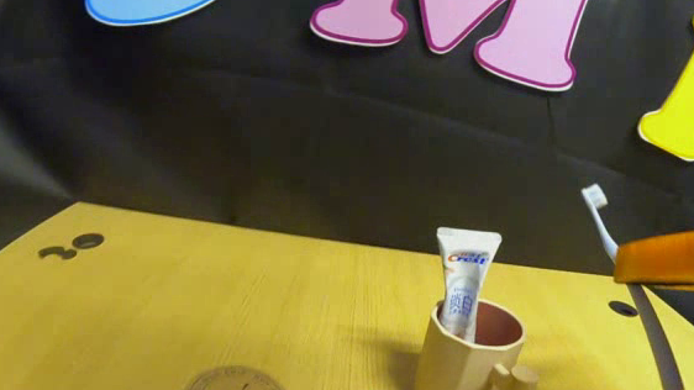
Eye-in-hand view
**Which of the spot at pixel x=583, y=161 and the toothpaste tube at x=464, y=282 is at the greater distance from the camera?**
Farther: the spot at pixel x=583, y=161

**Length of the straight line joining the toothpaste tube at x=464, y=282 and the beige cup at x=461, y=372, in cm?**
7.5 cm or so.

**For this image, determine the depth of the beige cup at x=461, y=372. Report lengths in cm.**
I'd say 22.9 cm.

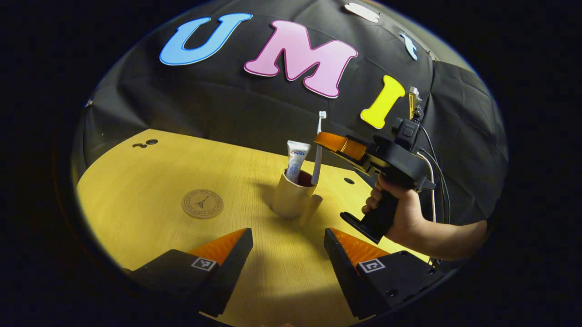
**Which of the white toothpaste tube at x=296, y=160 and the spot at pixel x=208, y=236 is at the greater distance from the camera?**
Farther: the white toothpaste tube at x=296, y=160

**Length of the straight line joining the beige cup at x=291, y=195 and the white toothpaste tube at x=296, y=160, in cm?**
8.3 cm or so.

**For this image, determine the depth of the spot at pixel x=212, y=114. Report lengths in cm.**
I'd say 44.6 cm.

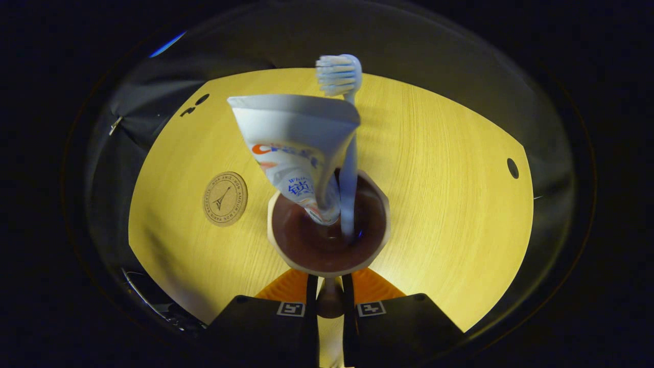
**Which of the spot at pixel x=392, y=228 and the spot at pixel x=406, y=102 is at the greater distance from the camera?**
Farther: the spot at pixel x=406, y=102

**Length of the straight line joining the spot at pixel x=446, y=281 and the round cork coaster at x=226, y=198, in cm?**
36.4 cm or so.

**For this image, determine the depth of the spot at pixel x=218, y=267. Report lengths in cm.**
I'd say 18.6 cm.

